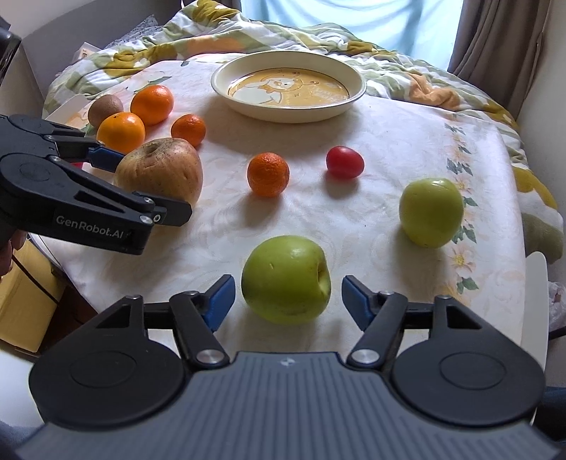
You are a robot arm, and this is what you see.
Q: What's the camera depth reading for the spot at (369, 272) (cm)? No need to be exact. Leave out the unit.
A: 18
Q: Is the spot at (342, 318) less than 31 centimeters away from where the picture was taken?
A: yep
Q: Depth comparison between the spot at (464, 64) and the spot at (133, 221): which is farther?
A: spot at (464, 64)
